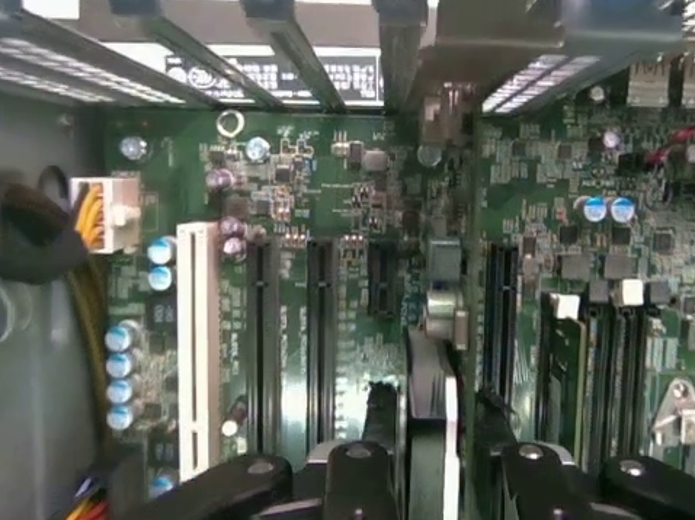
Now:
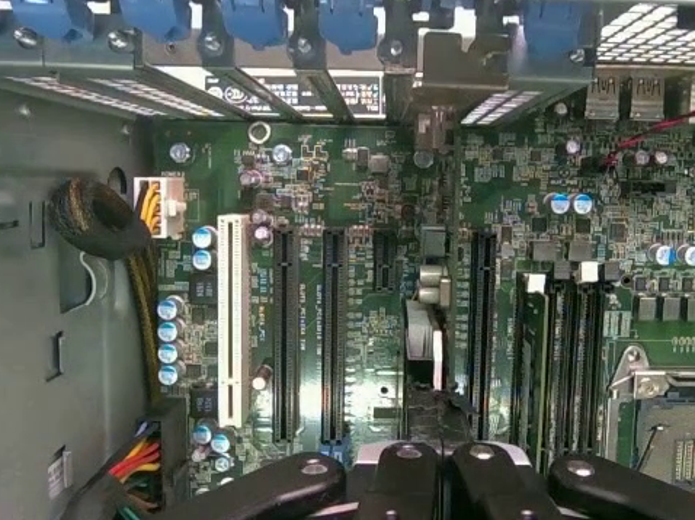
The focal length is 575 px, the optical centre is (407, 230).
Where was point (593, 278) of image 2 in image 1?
[637, 300]
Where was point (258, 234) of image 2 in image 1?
[227, 247]
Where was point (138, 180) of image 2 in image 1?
[77, 182]
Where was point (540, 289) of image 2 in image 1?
[573, 315]
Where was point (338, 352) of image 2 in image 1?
[326, 388]
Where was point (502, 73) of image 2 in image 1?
[554, 22]
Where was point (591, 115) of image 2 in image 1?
[634, 101]
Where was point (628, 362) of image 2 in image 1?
[674, 399]
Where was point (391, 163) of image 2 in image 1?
[390, 160]
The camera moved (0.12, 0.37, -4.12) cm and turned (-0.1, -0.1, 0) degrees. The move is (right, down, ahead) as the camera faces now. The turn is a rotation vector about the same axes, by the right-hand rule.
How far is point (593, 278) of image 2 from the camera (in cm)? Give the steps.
Match in image 1: (637, 300)
Lens distortion: small
Corrected for the turn = (637, 300) rotated by (0.1, 0.1, 0) degrees = (638, 299)
Disparity in x = 638 − 593 = 45 px
Pixels from centre = 638 − 407 = 231 px
Depth = (focal length × move right − pixels from centre × move ahead) / disparity = (575 × 0.12 − 231 × (-4.12)) / 45 = (69 − (-951.72)) / 45 = 1020.72 / 45 = 22.7 cm
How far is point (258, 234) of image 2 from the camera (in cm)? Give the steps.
Match in image 1: (227, 247)
Lens distortion: small
Corrected for the turn = (227, 247) rotated by (0.1, 0.1, 0) degrees = (228, 246)
Disparity in x = 228 − 258 = -30 px
Pixels from centre = 228 − 407 = -179 px
Depth = (focal length × move right − pixels from centre × move ahead) / disparity = (575 × 0.12 − (-179) × (-4.12)) / (-30) = (69 − 737.48) / (-30) = -668.48 / (-30) = 22.3 cm
